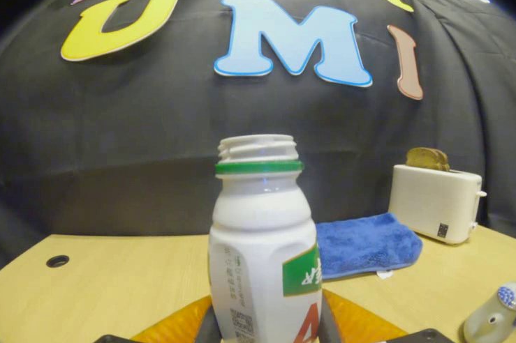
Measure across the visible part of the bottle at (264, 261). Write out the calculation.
Actual size ~ 4.9 cm
Edge pixels: (208, 263), (319, 260)
Size in the image = sqrt((319 - 208)**2 + (263 - 260)**2) = 111 px
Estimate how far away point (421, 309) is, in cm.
20.2
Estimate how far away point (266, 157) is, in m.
0.09
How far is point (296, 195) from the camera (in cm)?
9.6
